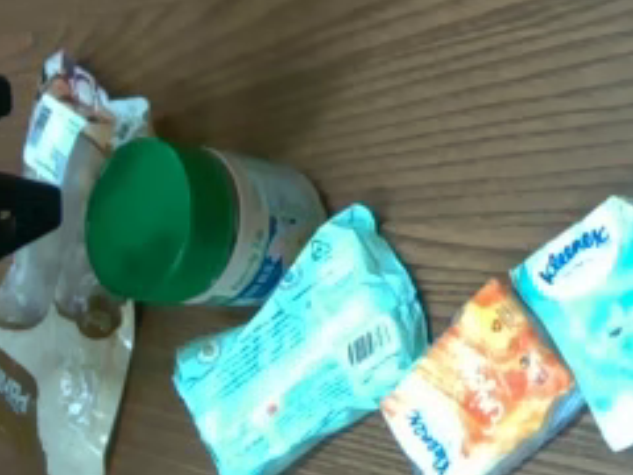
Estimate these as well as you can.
> To bring the green-lidded jar to the middle of the view, should the viewport pan left or right?
A: left
B: right
A
> Is a left pan the correct fix for the green-lidded jar being off-centre?
A: no
B: yes
B
